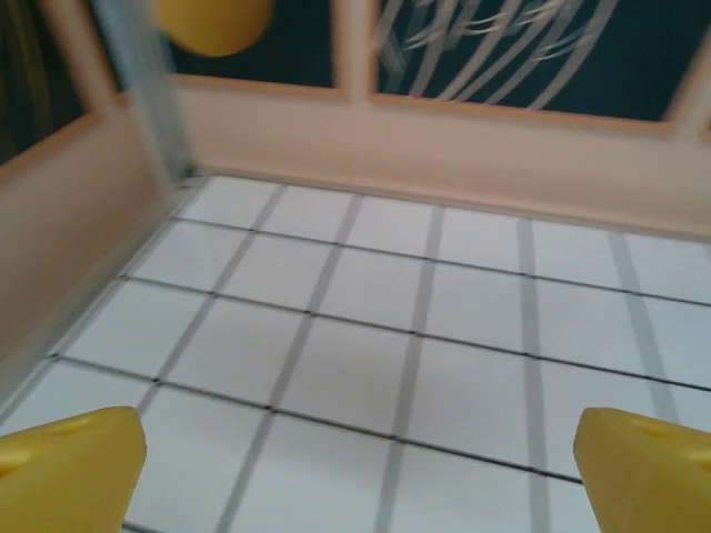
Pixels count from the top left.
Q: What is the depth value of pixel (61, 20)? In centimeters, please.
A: I'd say 42.4 centimeters.
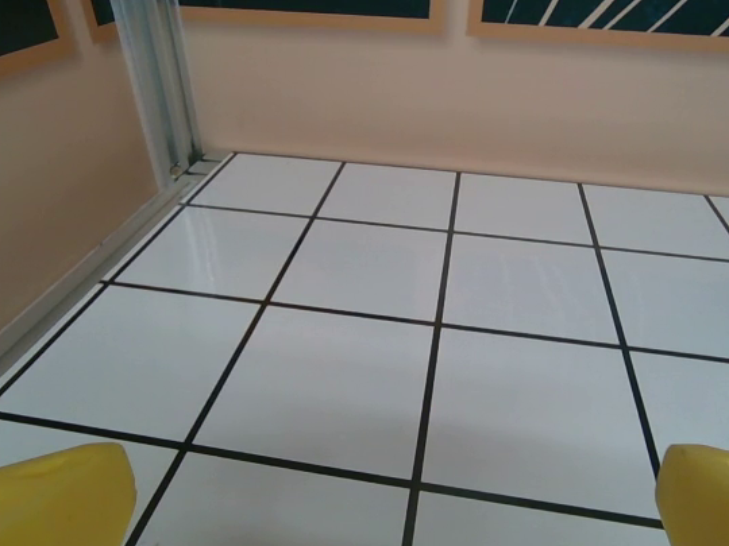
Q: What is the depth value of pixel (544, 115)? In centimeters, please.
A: I'd say 44.5 centimeters.
